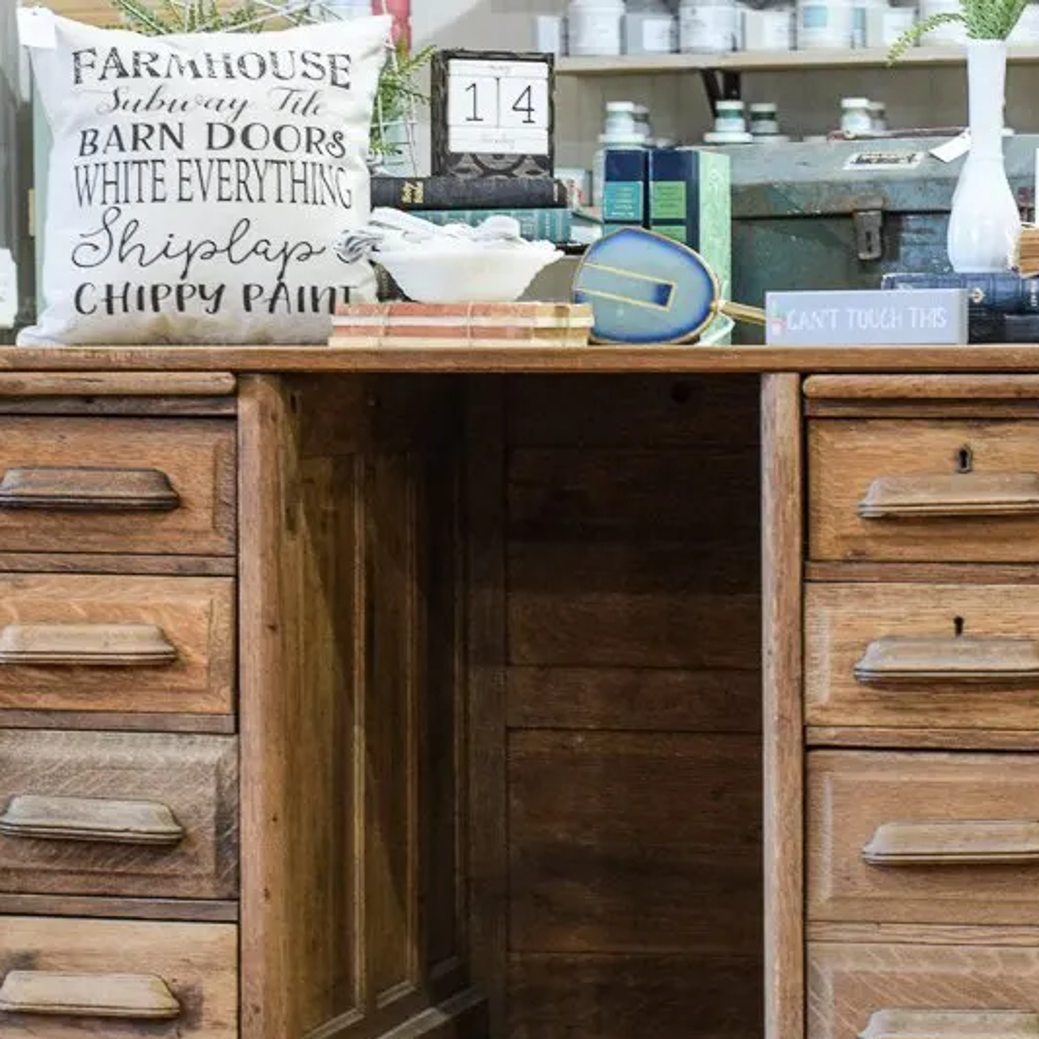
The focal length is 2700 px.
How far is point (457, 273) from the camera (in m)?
2.627
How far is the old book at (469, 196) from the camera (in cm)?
285.4
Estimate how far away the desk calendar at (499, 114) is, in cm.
291.2
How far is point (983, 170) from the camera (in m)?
2.770
